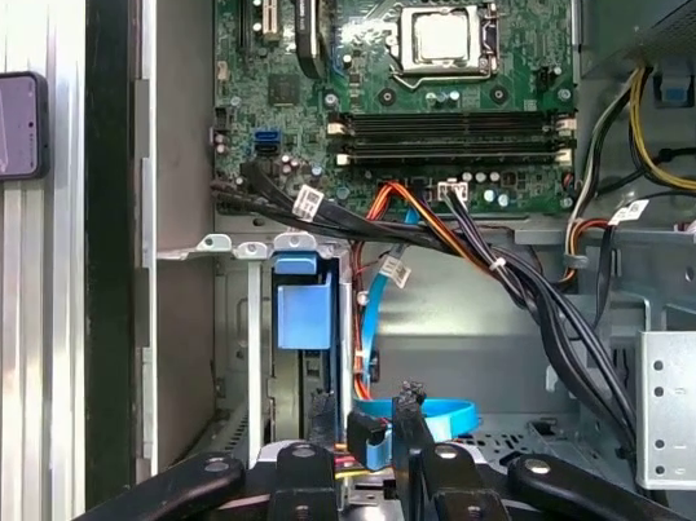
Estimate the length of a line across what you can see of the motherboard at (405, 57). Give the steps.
Physical size ≈ 24.2 cm
Edges: (216, 57), (571, 57)
Size in pixels = 571 - 216 = 355 px
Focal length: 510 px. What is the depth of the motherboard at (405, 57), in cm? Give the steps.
Depth = focal length × physical size / size in pixels = 510 × 24.2 / 355 = 34.8 cm
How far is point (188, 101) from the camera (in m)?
0.308
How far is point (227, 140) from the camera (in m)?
0.354
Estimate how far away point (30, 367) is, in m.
0.384
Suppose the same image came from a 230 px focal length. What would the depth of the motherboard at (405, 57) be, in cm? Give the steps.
Depth = focal length × physical size / size in pixels = 230 × 24.2 / 355 = 15.7 cm
